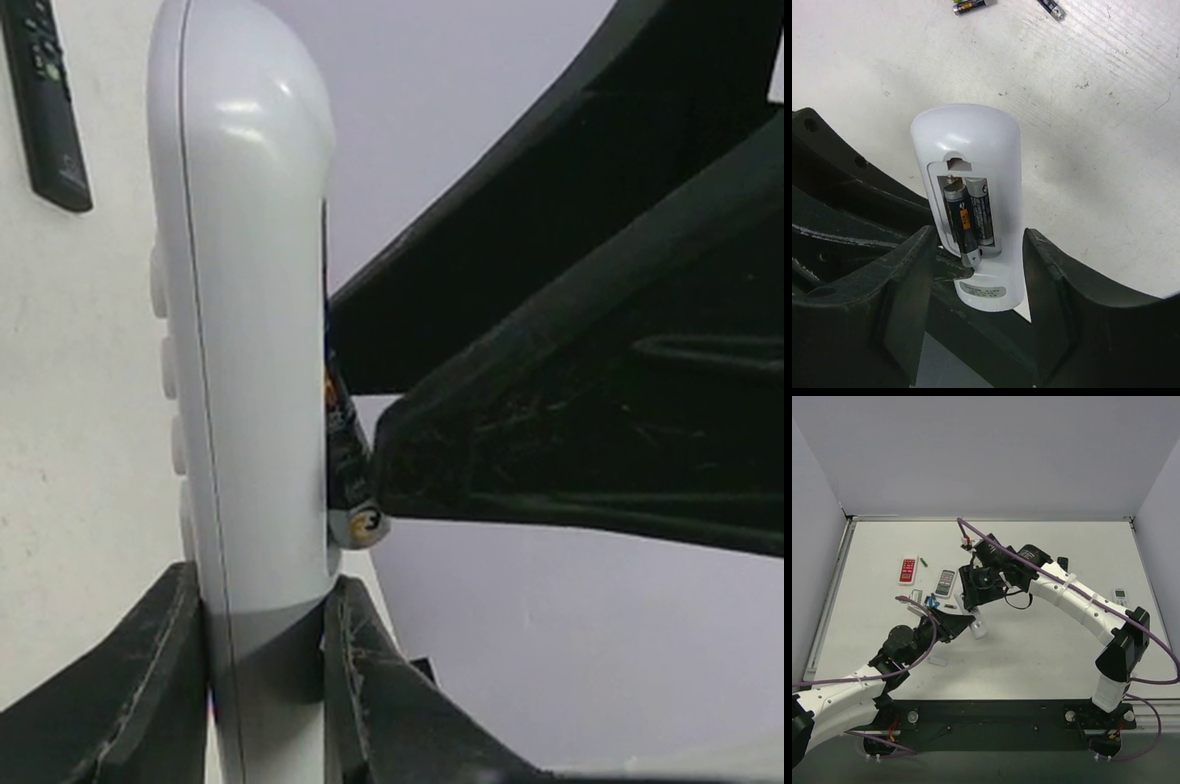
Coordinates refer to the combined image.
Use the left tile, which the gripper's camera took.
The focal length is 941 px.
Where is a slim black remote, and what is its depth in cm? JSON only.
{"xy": [39, 70], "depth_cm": 47.7}
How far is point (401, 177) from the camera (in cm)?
76.9
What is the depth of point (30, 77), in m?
0.473
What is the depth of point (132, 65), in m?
0.619
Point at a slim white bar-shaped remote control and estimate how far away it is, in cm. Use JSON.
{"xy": [241, 332], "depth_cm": 10.4}
